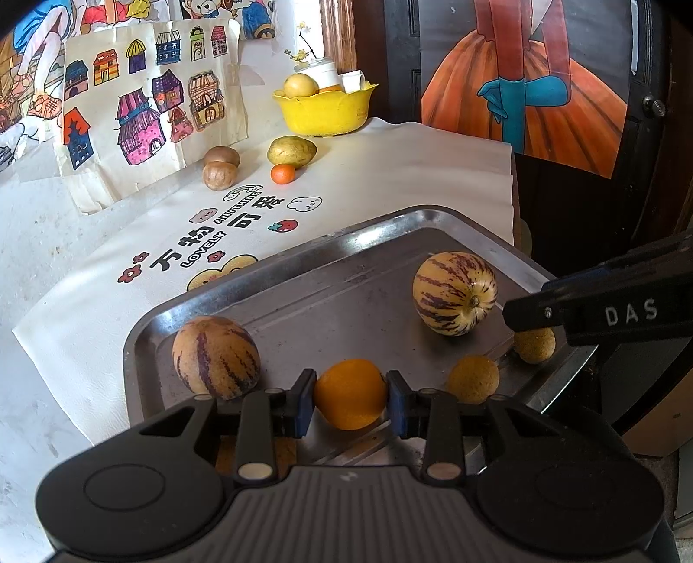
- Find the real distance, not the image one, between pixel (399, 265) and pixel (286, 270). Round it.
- ~9cm.
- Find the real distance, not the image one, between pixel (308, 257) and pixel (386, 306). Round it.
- ~8cm.
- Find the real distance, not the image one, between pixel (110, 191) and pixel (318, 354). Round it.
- ~38cm.
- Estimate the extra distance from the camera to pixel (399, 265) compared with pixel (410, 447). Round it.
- ~10cm.
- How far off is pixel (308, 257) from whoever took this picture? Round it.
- ~25cm.
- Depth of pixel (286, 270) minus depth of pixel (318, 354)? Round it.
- ~5cm.
